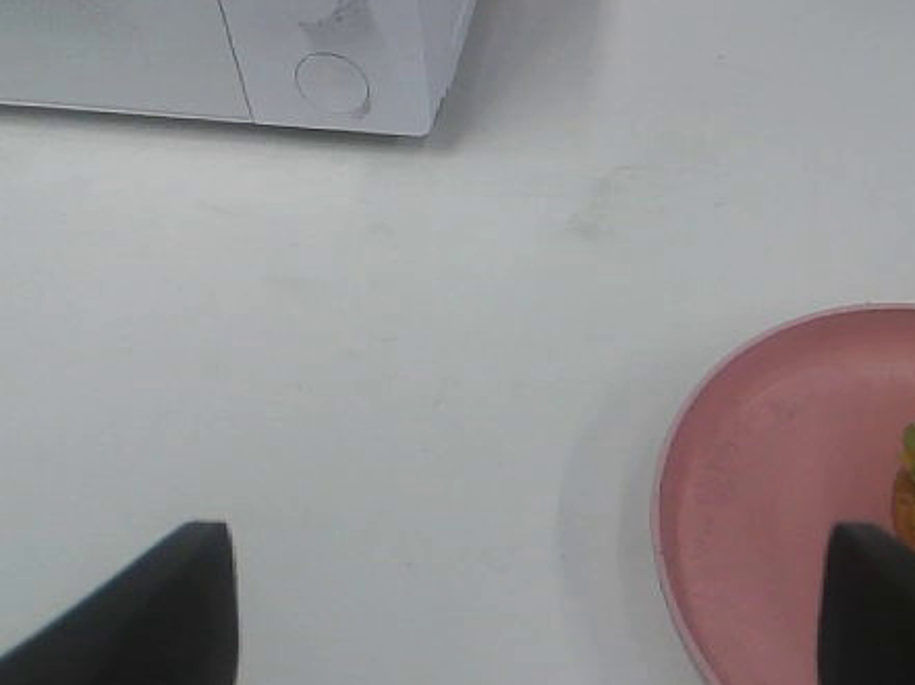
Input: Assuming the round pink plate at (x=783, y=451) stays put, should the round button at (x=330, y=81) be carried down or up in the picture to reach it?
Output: down
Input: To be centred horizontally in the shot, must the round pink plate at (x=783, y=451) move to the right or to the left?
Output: left
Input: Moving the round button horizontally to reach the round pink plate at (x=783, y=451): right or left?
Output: right
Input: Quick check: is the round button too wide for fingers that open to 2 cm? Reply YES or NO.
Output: YES
